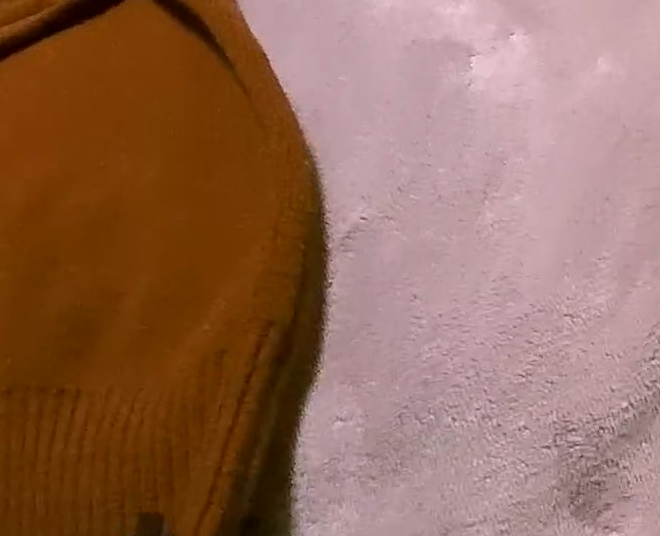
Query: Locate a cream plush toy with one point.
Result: Not in this picture.
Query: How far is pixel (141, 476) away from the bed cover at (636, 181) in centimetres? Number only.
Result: 13.0
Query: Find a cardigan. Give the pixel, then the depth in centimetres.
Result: (7, 241), 21.0cm
